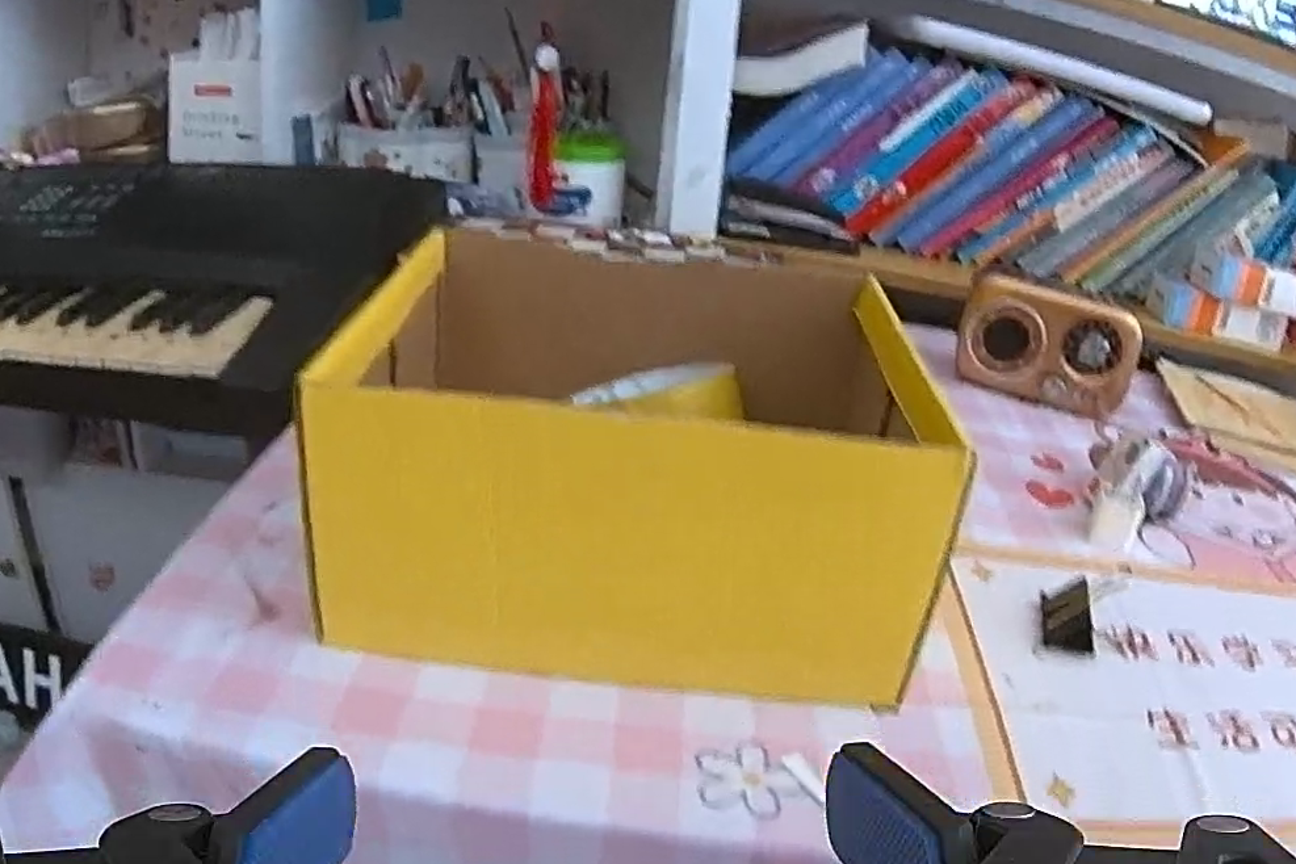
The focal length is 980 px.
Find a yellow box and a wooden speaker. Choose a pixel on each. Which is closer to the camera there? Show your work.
Yellow box: pixel (485, 523), depth ≈ 34.9 cm
Wooden speaker: pixel (1047, 344), depth ≈ 65.5 cm
Comparison: 34.9 < 65.5
Answer: yellow box
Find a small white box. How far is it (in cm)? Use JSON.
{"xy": [214, 96], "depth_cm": 88.5}
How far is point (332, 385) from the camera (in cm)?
32.8
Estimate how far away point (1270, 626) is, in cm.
45.2
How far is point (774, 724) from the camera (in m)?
0.372
